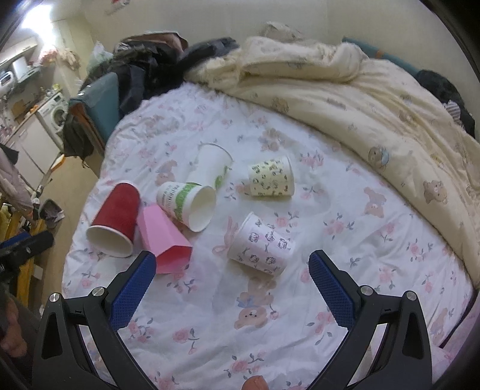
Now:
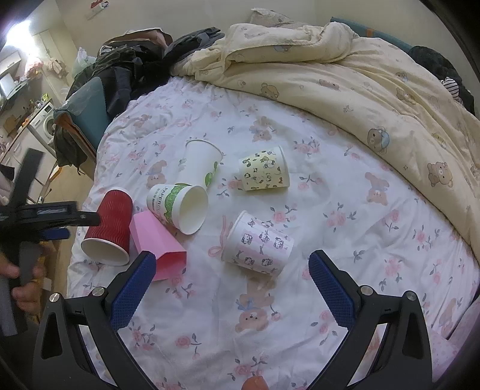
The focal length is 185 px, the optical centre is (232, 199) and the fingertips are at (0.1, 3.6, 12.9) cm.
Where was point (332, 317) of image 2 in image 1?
[331, 317]
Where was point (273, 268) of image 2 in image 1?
[276, 267]
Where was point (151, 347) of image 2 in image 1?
[146, 340]
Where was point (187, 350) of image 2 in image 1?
[184, 345]
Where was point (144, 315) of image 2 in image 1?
[143, 307]
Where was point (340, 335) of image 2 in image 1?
[335, 336]
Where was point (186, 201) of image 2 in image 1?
[197, 199]
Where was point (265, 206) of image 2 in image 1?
[269, 211]
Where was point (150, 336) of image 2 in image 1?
[146, 329]
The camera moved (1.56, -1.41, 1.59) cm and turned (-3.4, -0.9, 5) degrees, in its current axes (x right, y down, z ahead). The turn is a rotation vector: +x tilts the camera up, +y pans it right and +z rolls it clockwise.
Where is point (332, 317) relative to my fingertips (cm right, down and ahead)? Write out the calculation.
Match in image 1: (331, 317)
Lens distortion: too large to triangulate
Depth by eye ≈ 17.2 cm
Right of the camera ≈ 12.6 cm
Down from the camera ≈ 14.8 cm
Offset = (right, down, depth) - fingertips = (12.6, 14.8, 17.2) - (0.1, 3.6, 12.9) = (12.5, 11.2, 4.3) cm
Between the fingers? no
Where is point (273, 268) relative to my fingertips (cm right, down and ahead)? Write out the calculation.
Match in image 1: (276, 267)
Lens distortion: small
Corrected for the turn = (276, 267) rotated by (3.4, 0.9, -5) degrees = (283, 251)
Disparity in y = 251 - 268 = -17 px
Pixels from centre = 251 - 199 = 52 px
Depth = (focal length * move down - pixels from centre * move ahead) / disparity = (185 * (-1.41) - 52 * 1.59) / (-17) = (-260.85 - 82.68) / (-17) = -343.53 / (-17) = 20.2 cm
Right of the camera ≈ 4.7 cm
Down from the camera ≈ 8.1 cm
Offset = (right, down, depth) - fingertips = (4.7, 8.1, 20.2) - (0.1, 3.6, 12.9) = (4.6, 4.5, 7.3) cm
Between the fingers? no
